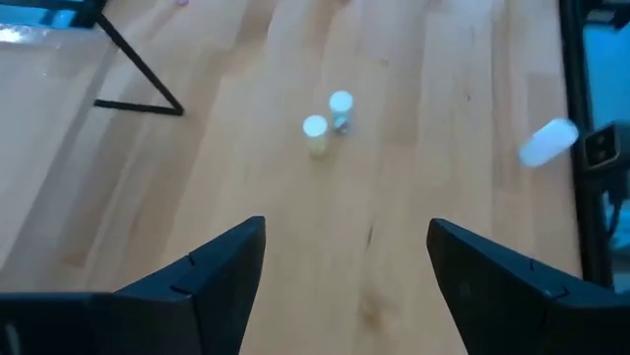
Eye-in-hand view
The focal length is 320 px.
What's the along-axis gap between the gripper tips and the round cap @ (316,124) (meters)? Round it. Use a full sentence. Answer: In the gripper's forward direction, the gap from the tips to the round cap @ (316,124) measures 0.27 m.
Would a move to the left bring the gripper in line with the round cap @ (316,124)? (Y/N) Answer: Y.
